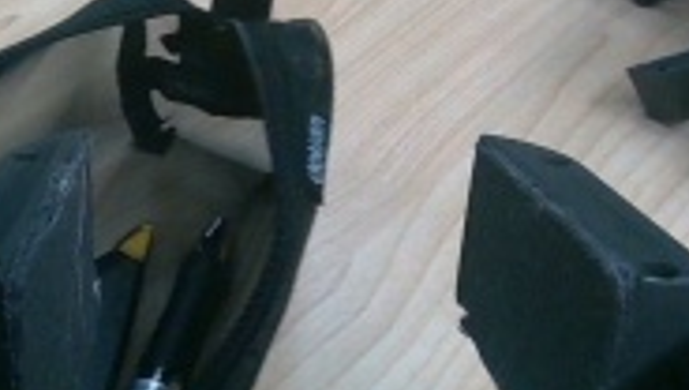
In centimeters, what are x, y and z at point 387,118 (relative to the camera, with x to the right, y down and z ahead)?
(1.3, -2.6, 28.3)

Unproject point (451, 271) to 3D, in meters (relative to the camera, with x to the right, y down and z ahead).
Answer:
(0.030, 0.022, 0.248)

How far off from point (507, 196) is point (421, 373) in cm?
13.4

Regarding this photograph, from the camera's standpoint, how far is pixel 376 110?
0.284 m

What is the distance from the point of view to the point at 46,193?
8.6 cm

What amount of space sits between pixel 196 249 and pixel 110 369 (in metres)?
0.045

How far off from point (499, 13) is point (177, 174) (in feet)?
0.499

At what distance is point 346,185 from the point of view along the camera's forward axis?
0.261 meters

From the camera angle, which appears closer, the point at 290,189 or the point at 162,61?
the point at 290,189

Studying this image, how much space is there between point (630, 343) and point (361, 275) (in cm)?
16.3

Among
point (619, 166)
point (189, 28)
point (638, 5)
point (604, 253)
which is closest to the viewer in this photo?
point (604, 253)

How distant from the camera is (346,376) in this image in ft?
0.723

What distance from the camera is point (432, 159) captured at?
0.275 metres

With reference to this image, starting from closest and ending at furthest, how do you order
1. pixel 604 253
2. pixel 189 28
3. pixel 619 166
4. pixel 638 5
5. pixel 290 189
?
pixel 604 253, pixel 290 189, pixel 189 28, pixel 619 166, pixel 638 5

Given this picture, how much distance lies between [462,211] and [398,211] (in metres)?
0.020

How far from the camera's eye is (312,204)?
16.9 cm

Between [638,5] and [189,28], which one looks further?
[638,5]

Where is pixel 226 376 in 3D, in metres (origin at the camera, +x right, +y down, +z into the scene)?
(-0.019, 0.029, 0.127)

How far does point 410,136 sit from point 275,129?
0.394ft

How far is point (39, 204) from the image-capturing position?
0.273 feet

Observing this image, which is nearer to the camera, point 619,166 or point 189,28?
point 189,28

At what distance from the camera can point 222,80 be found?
0.230 metres

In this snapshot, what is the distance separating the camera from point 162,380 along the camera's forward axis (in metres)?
0.197
